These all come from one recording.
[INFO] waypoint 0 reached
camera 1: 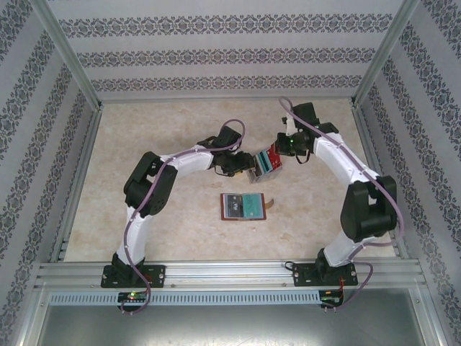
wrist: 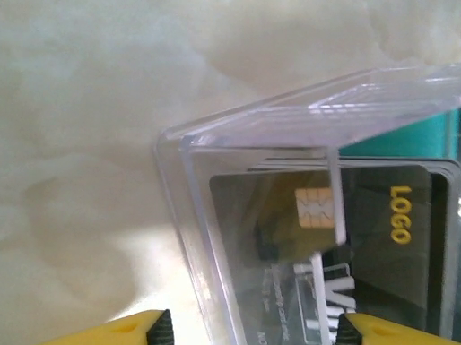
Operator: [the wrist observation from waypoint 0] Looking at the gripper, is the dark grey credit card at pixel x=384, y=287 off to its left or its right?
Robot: Right, that's it.
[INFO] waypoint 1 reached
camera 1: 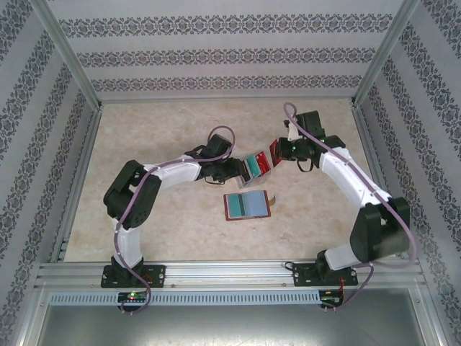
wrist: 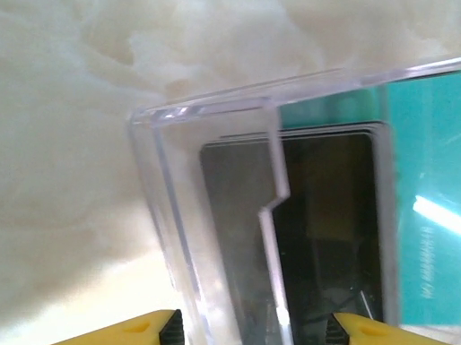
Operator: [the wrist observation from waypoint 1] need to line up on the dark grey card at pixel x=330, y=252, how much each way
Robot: I'd say 2.1 cm to the right and 1.5 cm up.
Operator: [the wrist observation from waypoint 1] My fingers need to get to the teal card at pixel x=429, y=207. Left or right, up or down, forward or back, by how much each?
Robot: It's 5.5 cm to the right, 2.1 cm up and 3.0 cm forward.
